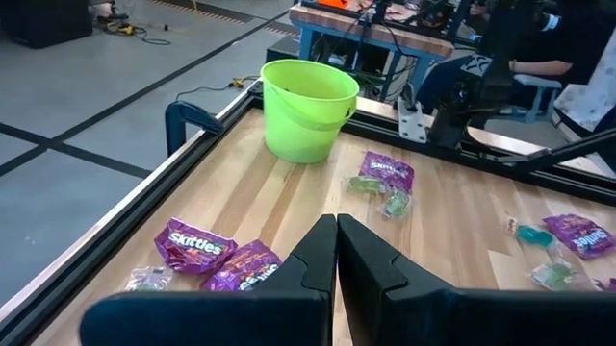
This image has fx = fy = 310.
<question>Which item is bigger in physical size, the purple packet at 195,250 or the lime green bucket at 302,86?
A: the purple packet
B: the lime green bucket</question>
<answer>B</answer>
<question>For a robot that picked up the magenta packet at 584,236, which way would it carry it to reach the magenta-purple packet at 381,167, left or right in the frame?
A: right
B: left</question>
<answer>B</answer>
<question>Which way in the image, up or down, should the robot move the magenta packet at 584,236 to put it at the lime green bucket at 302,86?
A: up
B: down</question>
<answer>A</answer>
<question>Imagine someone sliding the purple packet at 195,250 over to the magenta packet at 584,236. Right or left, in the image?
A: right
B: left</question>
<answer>A</answer>
